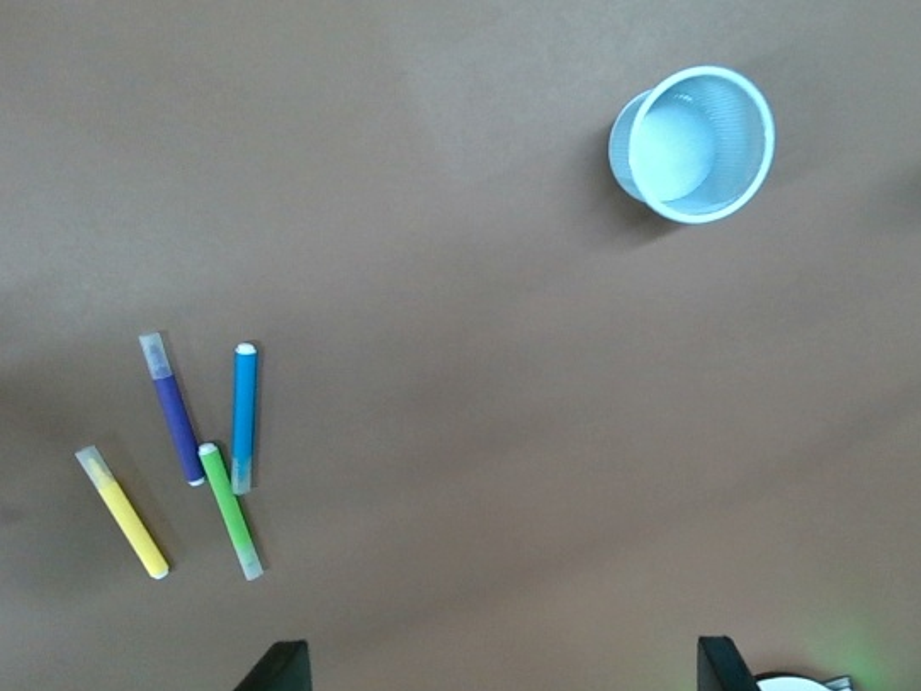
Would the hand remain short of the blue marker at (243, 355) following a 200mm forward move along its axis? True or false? True
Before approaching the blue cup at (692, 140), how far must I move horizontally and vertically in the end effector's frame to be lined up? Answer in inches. Right 4.8in / up 8.7in
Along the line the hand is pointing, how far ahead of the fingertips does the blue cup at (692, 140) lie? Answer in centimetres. 34.7cm
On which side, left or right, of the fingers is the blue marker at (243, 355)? Left
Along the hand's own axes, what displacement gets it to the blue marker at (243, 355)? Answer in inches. Left 8.9in / up 2.4in / forward 14.5in
